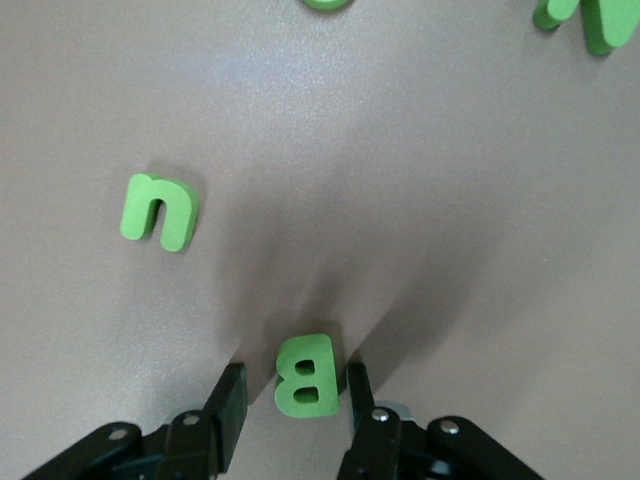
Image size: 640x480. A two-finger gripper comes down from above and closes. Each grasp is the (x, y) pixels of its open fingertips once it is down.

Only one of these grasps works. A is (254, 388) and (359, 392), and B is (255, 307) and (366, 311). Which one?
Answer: A

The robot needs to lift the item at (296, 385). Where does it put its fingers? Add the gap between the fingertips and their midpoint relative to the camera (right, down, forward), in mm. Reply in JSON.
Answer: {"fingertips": [[246, 378], [364, 370]], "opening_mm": 46, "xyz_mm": [-6, 52, 151]}

